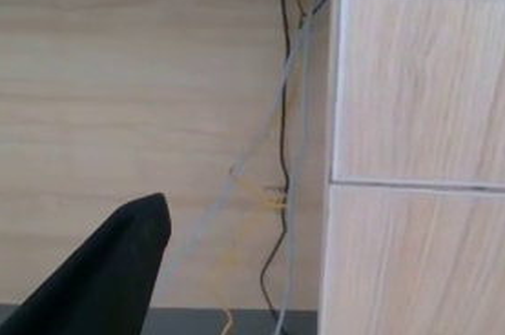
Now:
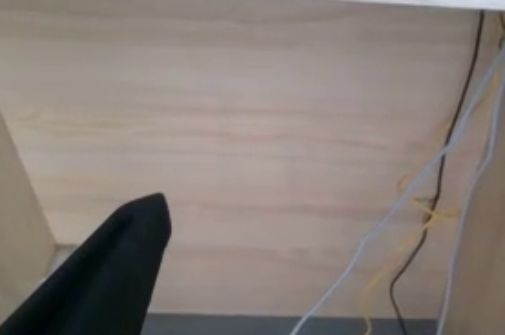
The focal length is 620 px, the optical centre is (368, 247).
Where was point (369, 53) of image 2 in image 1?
[187, 38]
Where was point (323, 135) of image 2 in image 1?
[161, 122]
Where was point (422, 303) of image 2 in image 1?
[297, 294]
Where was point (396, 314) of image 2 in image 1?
[267, 304]
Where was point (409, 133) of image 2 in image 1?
[246, 121]
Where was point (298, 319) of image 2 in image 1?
[176, 310]
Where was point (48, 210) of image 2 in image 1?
out of view
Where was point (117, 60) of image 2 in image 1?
out of view
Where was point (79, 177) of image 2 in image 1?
out of view
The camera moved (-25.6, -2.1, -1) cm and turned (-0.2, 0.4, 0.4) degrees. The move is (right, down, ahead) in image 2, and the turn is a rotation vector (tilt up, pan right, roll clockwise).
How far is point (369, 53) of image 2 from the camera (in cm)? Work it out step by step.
In image 1: (187, 38)
Lens distortion: small
Corrected for the turn = (187, 38) rotated by (0.2, -0.4, -0.4) degrees = (181, 36)
Disparity in x = 181 - 369 = -188 px
Pixels from centre = 181 - 368 = -187 px
Depth = (focal length * move right - pixels from centre * move ahead) / disparity = (620 * (-25.6) - (-187) * (-1)) / (-188) = (-15872 - 187) / (-188) = -16059 / (-188) = 85.4 cm
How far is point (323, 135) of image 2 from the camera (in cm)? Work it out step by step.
In image 1: (161, 122)
Lens distortion: small
Corrected for the turn = (161, 122) rotated by (0.2, -0.4, -0.4) degrees = (155, 121)
Disparity in x = 155 - 323 = -168 px
Pixels from centre = 155 - 368 = -213 px
Depth = (focal length * move right - pixels from centre * move ahead) / disparity = (620 * (-25.6) - (-213) * (-1)) / (-168) = (-15872 - 213) / (-168) = -16085 / (-168) = 95.7 cm
